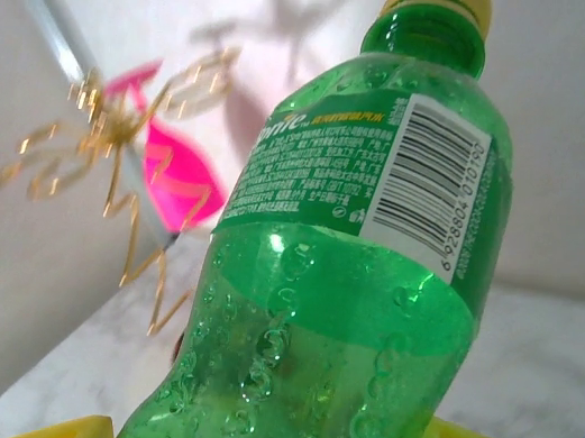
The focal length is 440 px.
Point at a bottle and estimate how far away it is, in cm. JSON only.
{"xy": [350, 262], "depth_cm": 7.6}
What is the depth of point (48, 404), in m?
0.585
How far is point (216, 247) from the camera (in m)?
0.092
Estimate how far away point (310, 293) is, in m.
0.077
